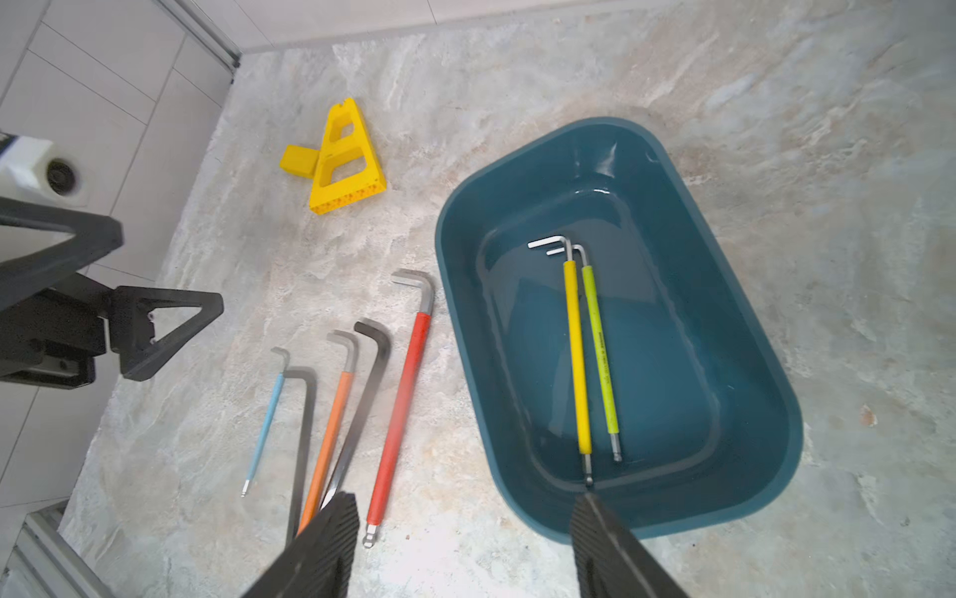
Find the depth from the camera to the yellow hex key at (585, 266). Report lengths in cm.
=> 27.6 cm.
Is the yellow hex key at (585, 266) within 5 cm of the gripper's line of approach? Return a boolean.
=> False
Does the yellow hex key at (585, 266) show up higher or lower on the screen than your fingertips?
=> Higher.
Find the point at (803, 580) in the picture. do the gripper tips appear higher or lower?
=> Higher.
